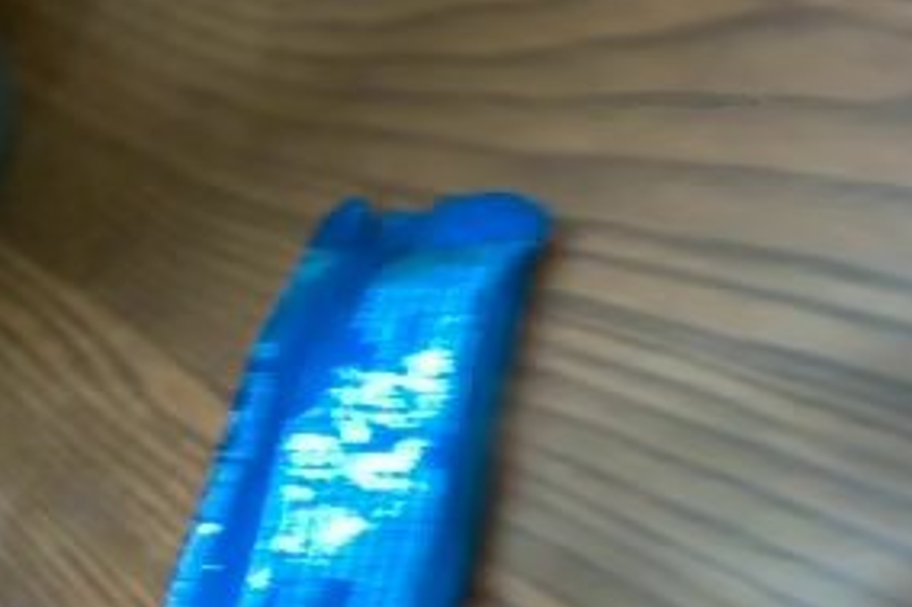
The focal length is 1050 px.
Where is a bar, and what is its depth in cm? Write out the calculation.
Pixel: (335, 582)
Endpoints: (186, 537), (466, 595)
Size in the image = sqrt((466 - 186)**2 + (595 - 537)**2) = 286 px
Physical size ~ 5.4 cm
Distance = focal length * physical size / size in the image = 1050 * 5.4 / 286 = 19.8 cm
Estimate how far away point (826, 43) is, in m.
0.19
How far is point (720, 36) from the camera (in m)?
0.20
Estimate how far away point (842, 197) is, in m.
0.18
